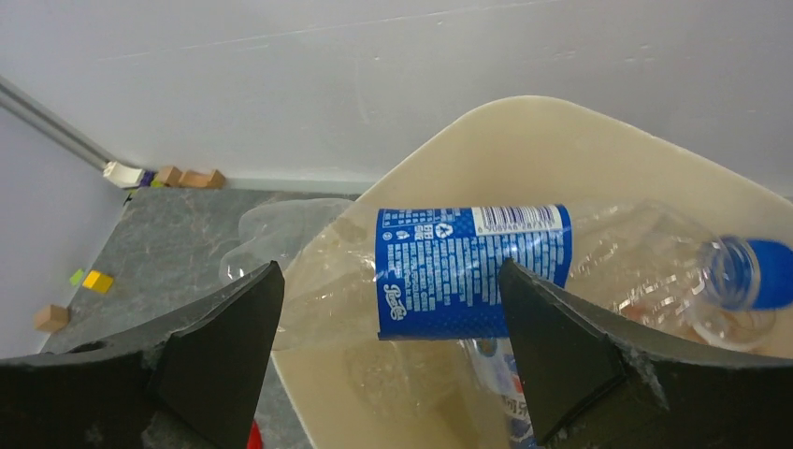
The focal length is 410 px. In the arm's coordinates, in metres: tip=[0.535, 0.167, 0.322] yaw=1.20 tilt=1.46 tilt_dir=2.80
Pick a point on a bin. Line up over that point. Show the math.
Bin: pixel (532, 150)
Spot straight below the gripper: (403, 291)
Gap right in the picture ≈ 0.069 m
Gap up in the picture ≈ 0.107 m
Picture right, in the arm's axes = (cos(yaw), sin(yaw)) = (cos(1.20), sin(1.20)) = (0.362, 0.932)
Picture up, in the arm's axes = (-sin(yaw), cos(yaw)) = (-0.932, 0.362)
Move = gap right × picture right + gap up × picture up = 0.069 × (0.362, 0.932) + 0.107 × (-0.932, 0.362) = (-0.075, 0.103) m
New position = tip + move = (0.535, 0.167) + (-0.075, 0.103) = (0.460, 0.270) m
Distance to move = √((-0.075)² + 0.103²) = 0.127 m
Lined up already (within 0.02 m)? 0.127 ≥ 0.02, so no
